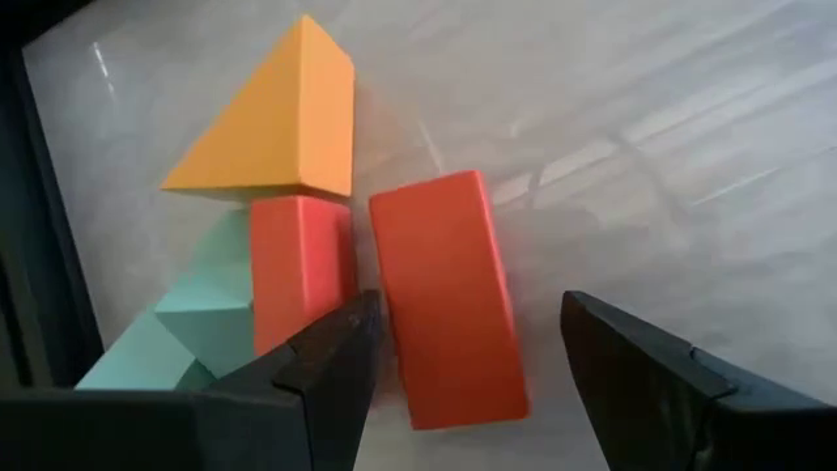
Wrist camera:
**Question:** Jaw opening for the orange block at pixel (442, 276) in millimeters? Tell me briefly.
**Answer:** Measured across, the orange block at pixel (442, 276) comes to 30 millimeters.

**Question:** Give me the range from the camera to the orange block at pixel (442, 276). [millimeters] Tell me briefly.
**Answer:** The orange block at pixel (442, 276) is at a depth of 105 millimeters.

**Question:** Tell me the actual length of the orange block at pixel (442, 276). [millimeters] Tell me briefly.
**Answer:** The span of the orange block at pixel (442, 276) along its longest direction is 60 millimeters.

